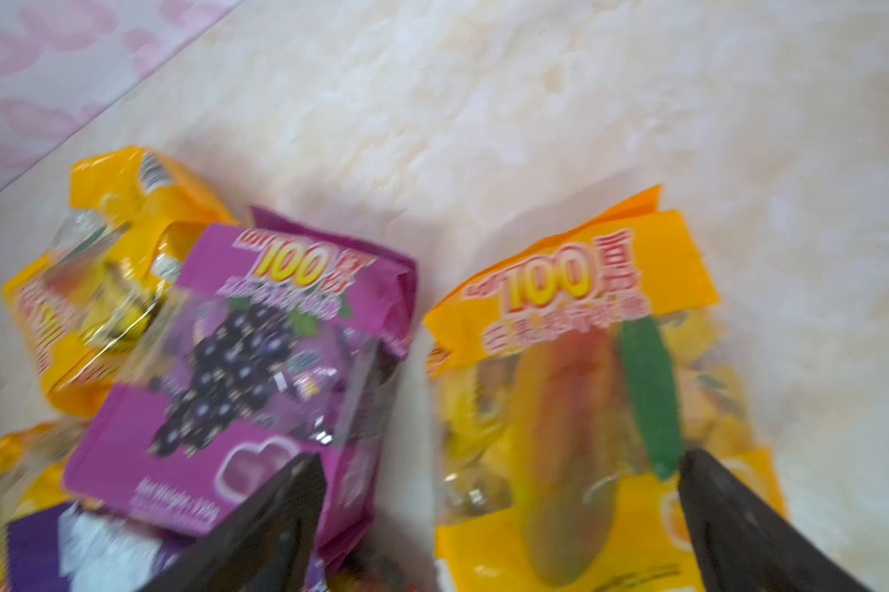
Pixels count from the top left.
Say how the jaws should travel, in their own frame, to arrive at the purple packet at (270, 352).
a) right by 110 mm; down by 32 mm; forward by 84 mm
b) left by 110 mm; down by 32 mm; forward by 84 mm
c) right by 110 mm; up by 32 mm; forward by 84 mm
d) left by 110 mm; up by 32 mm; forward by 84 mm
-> b) left by 110 mm; down by 32 mm; forward by 84 mm
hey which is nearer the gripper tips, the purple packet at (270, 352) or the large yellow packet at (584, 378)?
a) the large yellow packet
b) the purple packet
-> a) the large yellow packet
